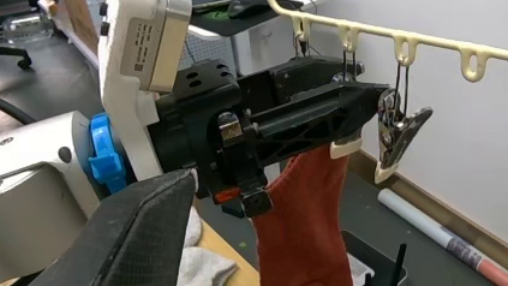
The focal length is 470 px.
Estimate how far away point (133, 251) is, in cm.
7.1
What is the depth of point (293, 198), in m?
0.31
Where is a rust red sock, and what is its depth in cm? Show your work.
Location: (306, 282)
Edge pixels: (259, 250), (344, 246)
Apparent size = √((344 − 259)² + (250 − 246)²) = 85 px
Actual size ≈ 6.5 cm
Distance from the camera = focal length × actual size ÷ apparent size = 470 × 6.5 ÷ 85 = 35.9 cm
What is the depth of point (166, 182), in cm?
9.3
